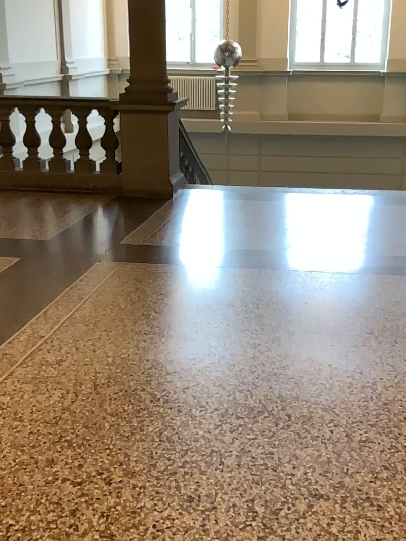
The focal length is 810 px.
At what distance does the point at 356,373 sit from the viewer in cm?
377

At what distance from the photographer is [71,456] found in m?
2.98

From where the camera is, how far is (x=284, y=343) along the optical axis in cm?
416

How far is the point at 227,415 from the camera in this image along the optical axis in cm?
333

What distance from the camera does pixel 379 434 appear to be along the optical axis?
10.4ft

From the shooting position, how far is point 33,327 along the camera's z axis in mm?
4332

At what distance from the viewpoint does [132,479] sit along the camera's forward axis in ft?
9.26

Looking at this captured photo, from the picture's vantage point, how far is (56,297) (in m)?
4.83

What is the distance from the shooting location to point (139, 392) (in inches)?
140
